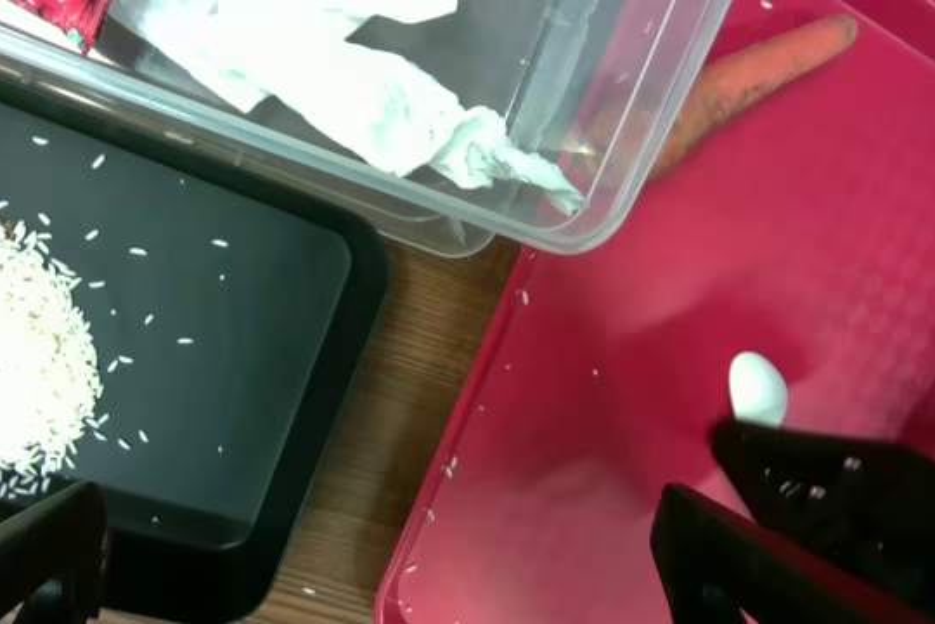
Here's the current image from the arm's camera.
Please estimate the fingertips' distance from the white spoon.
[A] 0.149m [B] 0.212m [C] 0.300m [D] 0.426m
C
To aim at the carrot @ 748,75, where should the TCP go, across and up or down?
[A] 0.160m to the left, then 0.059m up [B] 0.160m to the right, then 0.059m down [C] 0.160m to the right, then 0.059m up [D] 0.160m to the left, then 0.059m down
C
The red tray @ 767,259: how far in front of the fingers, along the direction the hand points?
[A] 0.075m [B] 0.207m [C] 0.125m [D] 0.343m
B
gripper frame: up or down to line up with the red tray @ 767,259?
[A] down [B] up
A
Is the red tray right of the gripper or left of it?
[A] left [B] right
B
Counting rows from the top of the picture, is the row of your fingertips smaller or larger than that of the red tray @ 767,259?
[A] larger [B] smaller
A
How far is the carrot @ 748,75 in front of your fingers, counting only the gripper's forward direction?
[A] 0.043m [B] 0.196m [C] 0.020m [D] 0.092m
B
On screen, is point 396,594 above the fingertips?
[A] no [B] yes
A
